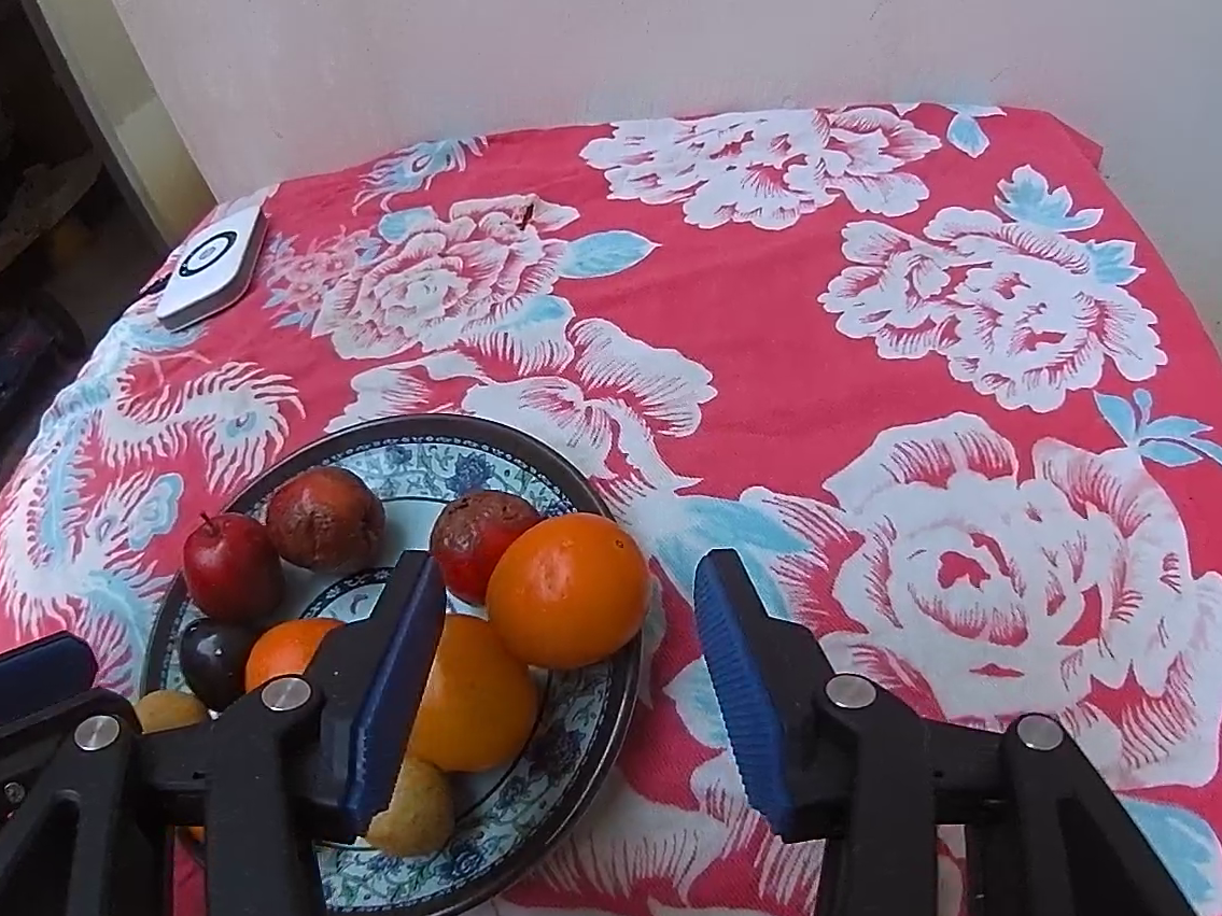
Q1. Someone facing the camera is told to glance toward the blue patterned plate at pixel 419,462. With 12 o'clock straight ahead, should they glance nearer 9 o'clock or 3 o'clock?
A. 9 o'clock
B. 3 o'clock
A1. B

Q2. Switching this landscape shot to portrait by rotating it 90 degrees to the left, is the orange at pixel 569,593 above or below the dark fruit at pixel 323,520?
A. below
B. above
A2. B

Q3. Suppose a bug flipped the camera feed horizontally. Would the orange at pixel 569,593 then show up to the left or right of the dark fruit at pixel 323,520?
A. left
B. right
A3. A

